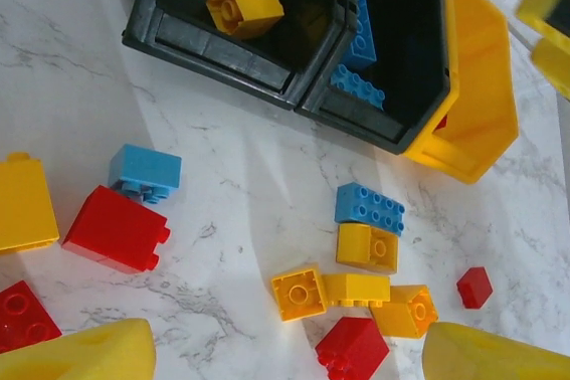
pointing line of jaws within 5 centimetres of the large red plastic brick at (x=116, y=232)
Reply YES or NO. NO.
Is the gripper to the left of the yellow brick at (x=8, y=204) in the image? Reply YES or NO. NO.
How far forward, along the gripper's axis, is the large red plastic brick at (x=116, y=232) from the tips of the jaws (cm)? Round it. Write numbers in words. Ten centimetres.
If the end effector travels 4 centimetres straight along where it's pointed, does it stop short of the yellow brick at (x=8, y=204)? Reply YES or NO. YES.
